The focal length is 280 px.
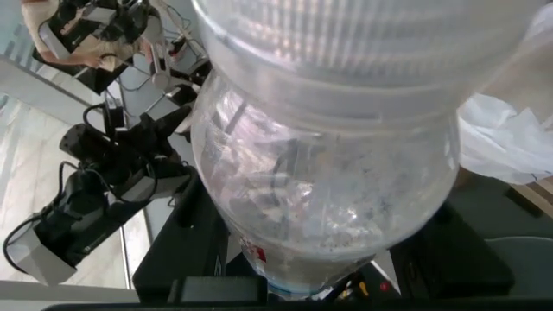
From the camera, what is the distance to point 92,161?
0.457 meters

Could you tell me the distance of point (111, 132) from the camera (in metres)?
0.459

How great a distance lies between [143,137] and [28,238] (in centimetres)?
25.5

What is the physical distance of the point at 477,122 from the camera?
0.440m

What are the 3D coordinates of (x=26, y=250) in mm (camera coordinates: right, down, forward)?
(-421, 164, 469)

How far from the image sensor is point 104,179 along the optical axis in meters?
0.478

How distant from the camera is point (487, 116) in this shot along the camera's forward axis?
44.1cm

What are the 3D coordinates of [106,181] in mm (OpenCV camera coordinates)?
(-291, 50, 481)

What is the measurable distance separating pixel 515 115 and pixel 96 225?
73.7 cm

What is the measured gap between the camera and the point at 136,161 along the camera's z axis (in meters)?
0.494

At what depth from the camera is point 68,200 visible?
46.6 cm

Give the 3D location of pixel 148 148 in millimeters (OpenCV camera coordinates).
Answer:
(-226, -9, 496)

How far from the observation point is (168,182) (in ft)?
1.740

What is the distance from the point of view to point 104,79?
1.687 m
